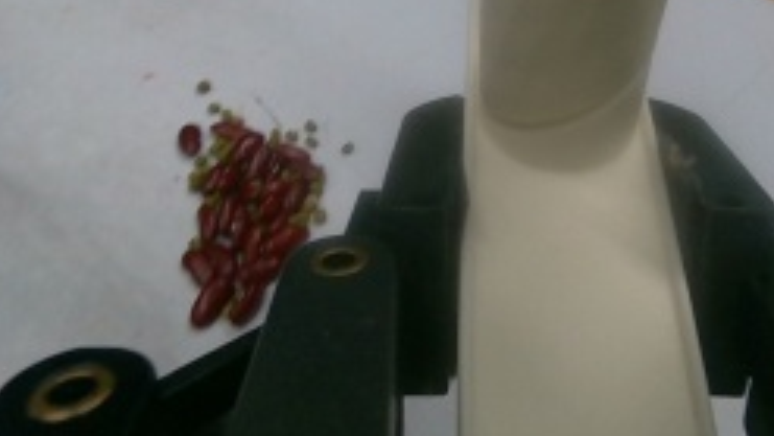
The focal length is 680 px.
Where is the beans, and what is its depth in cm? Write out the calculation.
Position in the image: (245, 208)
Edge pixels: (197, 218), (322, 214)
Span in the image = √((322 - 197)² + (218 - 214)²) = 125 px
Real span ≈ 4.2 cm
Depth = focal length × real span / span in the image = 680 × 4.2 / 125 = 22.8 cm
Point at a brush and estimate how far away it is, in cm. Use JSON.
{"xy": [565, 308], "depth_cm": 7.9}
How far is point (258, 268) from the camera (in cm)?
22.4
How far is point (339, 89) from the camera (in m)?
0.30
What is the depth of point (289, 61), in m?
0.30
